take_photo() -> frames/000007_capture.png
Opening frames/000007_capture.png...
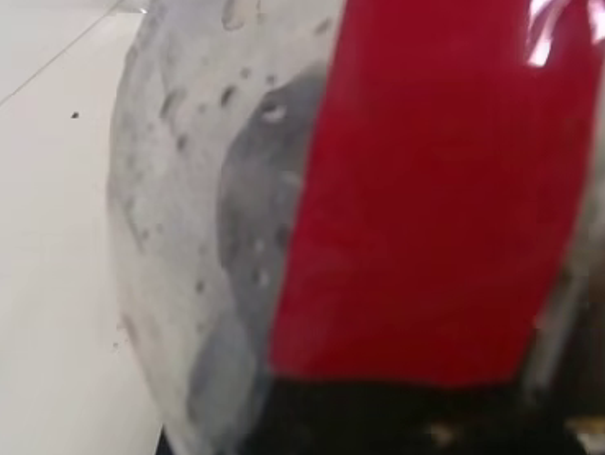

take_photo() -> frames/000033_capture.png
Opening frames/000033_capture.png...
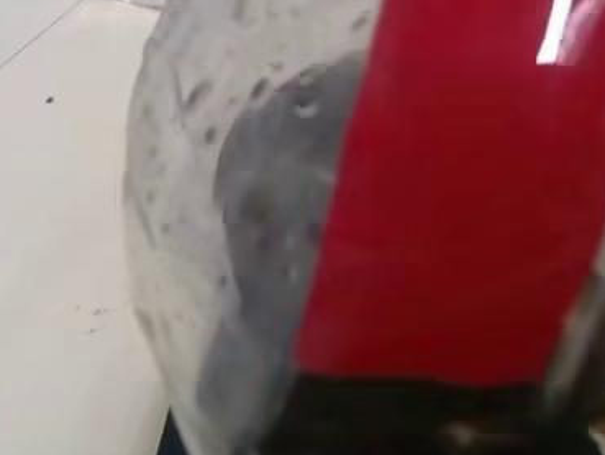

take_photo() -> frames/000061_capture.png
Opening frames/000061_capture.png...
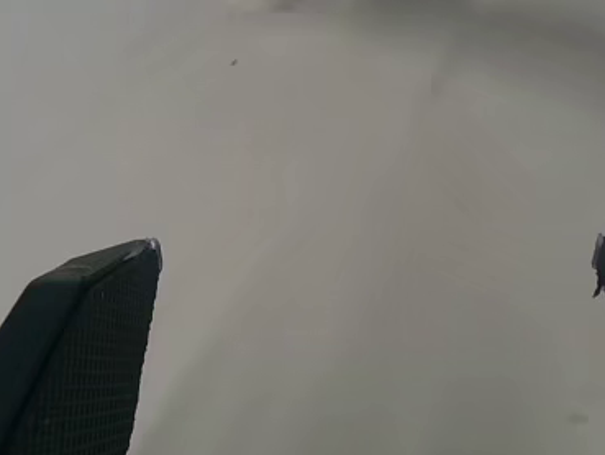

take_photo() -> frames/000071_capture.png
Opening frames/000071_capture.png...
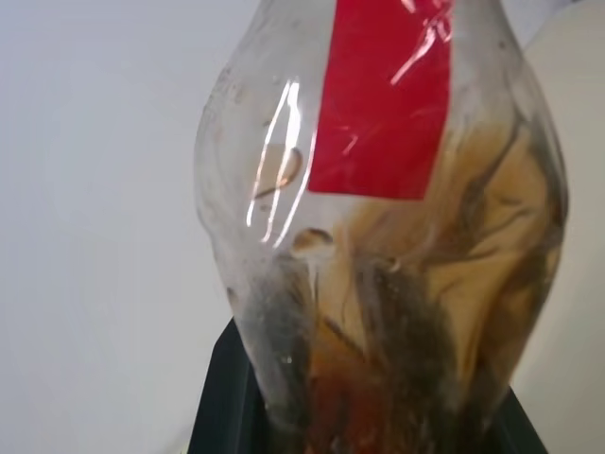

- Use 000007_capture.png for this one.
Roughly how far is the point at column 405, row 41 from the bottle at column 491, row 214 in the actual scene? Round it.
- Approx. 0.02 metres
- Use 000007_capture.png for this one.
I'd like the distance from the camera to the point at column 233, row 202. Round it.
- Approx. 0.12 metres
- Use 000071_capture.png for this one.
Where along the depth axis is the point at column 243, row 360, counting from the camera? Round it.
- Approx. 0.07 metres
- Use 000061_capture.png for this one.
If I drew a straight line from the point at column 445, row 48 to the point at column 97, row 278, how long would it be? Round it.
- Approx. 0.27 metres
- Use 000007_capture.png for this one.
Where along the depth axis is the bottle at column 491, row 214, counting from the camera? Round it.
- Approx. 0.07 metres
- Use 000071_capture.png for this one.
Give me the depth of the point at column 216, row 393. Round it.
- Approx. 0.07 metres
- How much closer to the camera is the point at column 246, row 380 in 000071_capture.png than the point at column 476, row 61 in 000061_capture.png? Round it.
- 0.24 metres
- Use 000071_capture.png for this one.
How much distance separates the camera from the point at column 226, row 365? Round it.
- Approx. 0.07 metres
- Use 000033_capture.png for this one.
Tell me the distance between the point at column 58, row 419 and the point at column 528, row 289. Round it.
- Approx. 0.10 metres
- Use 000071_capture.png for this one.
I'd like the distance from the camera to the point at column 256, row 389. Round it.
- Approx. 0.06 metres
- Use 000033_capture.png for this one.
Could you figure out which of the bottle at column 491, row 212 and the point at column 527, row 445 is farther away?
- The bottle at column 491, row 212
